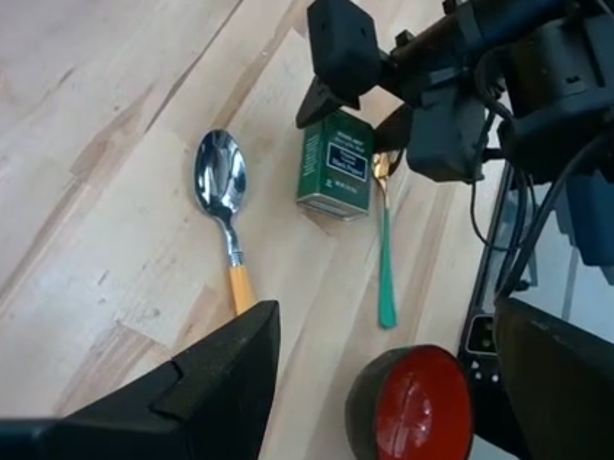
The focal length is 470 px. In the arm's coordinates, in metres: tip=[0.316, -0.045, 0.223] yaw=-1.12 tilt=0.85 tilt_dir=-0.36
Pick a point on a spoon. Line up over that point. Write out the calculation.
Spoon: pixel (220, 178)
Where the gripper would land: (118, 326)
Error right in the image ≈ 0.053 m
Error up in the image ≈ 0.101 m
Image right, in the arm's axes = (cos(yaw), sin(yaw)) = (cos(-1.12), sin(-1.12)) = (0.436, -0.900)
Image up, in the arm's axes = (-sin(yaw), cos(yaw)) = (0.900, 0.436)
Move = error right · image right + error up · image up = 0.053 · (0.436, -0.900) + 0.101 · (0.900, 0.436) = (0.114, -0.004) m
Goal = tip + move = (0.316, -0.045) + (0.114, -0.004) = (0.430, -0.049) m
Length of the move = √(0.114² + (-0.004)²) = 0.114 m
Lined up before the move (within 0.02 m)? 0.114 ≥ 0.02, so no
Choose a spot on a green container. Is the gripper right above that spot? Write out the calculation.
Green container: pixel (333, 188)
Where the gripper would land: (118, 326)
Error right in the image ≈ 0.143 m
Error up in the image ≈ 0.109 m
Image right, in the arm's axes = (cos(yaw), sin(yaw)) = (cos(-1.12), sin(-1.12)) = (0.436, -0.900)
Image up, in the arm's axes = (-sin(yaw), cos(yaw)) = (0.900, 0.436)
Move = error right · image right + error up · image up = 0.143 · (0.436, -0.900) + 0.109 · (0.900, 0.436) = (0.160, -0.081) m
Goal = tip + move = (0.316, -0.045) + (0.160, -0.081) = (0.476, -0.126) m
Length of the move = √(0.160² + (-0.081)²) = 0.179 m
Lined up (within 0.02 m)? 0.179 ≥ 0.02, so no
